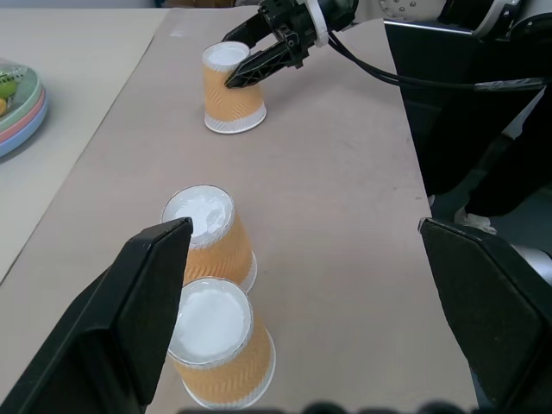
point [515, 319] compared to point [80, 192], nearer: Point [515, 319]
point [340, 97] camera depth: 0.452 m
camera range to point [103, 354]: 0.060 m
